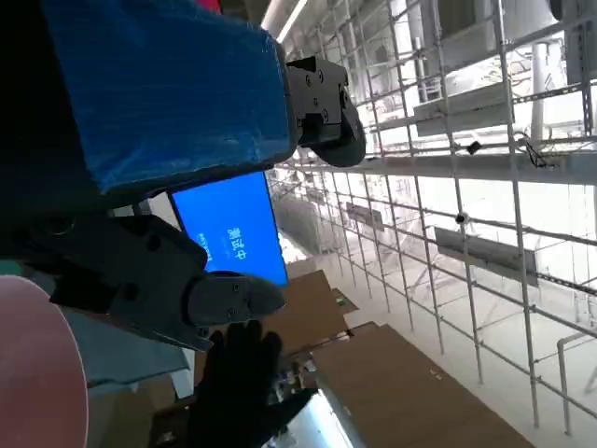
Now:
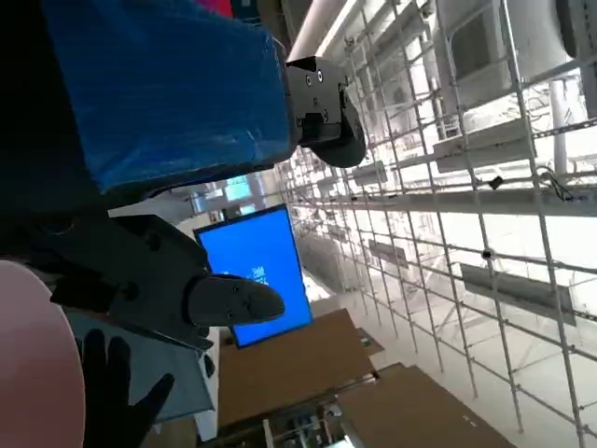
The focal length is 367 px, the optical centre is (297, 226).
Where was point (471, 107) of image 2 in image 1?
[454, 69]
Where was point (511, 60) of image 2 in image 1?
[497, 20]
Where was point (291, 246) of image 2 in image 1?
[268, 209]
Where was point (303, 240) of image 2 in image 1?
[281, 201]
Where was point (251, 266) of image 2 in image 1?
[226, 228]
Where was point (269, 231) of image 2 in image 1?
[245, 192]
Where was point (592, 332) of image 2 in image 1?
[552, 293]
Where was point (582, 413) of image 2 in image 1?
[537, 365]
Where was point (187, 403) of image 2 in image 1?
[162, 363]
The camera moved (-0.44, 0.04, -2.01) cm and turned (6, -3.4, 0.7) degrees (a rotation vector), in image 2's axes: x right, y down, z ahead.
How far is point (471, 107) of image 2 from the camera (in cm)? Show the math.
Match in image 1: (454, 69)
Lens distortion: small
Without the rotation = (454, 69) rotated by (-6, 3.4, -0.7) degrees = (472, 107)
Parallax in x = 472 − 471 = 1 px, too small to triangulate
Depth by eye ≈ 272.2 cm
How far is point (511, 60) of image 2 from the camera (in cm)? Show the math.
Match in image 1: (497, 20)
Lens distortion: small
Without the rotation = (497, 20) rotated by (-6, 3.4, -0.7) degrees = (512, 60)
Parallax in x = 512 − 511 = 1 px, too small to triangulate
Depth by eye ≈ 228.9 cm
